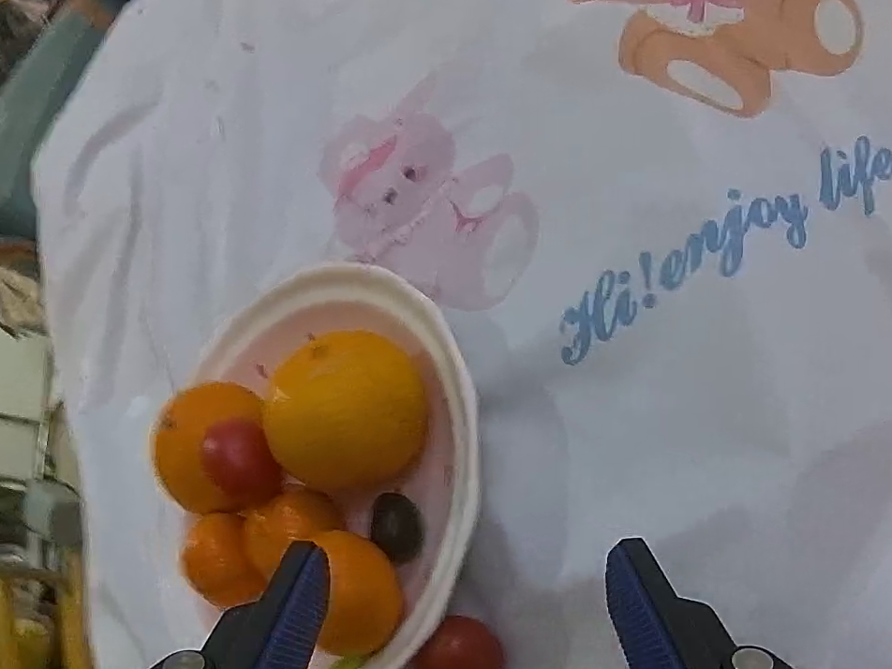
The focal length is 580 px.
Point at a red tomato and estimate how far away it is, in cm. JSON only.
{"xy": [237, 457], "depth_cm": 21.0}
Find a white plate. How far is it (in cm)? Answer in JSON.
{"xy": [457, 429], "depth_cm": 19.6}
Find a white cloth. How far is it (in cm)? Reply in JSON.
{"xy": [770, 438], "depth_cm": 13.4}
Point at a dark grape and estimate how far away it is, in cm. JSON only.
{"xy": [396, 527], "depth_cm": 21.4}
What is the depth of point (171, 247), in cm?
35.9
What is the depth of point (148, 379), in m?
0.337
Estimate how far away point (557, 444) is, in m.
0.182
